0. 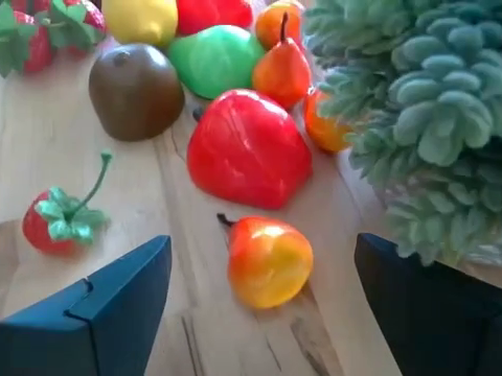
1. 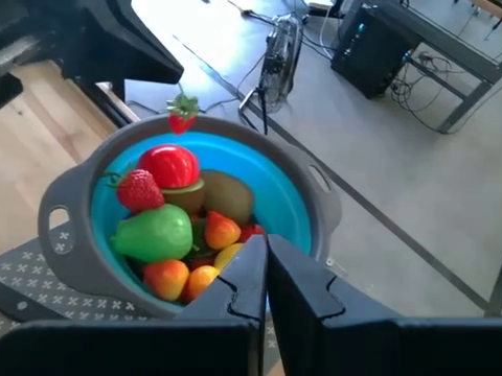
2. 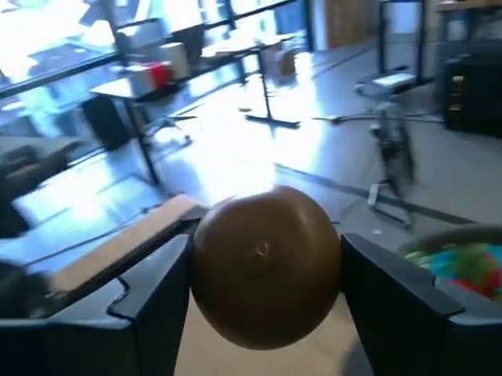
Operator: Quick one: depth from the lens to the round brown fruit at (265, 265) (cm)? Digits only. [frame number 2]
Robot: 8.6
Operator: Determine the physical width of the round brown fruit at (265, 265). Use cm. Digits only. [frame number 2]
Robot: 4.1
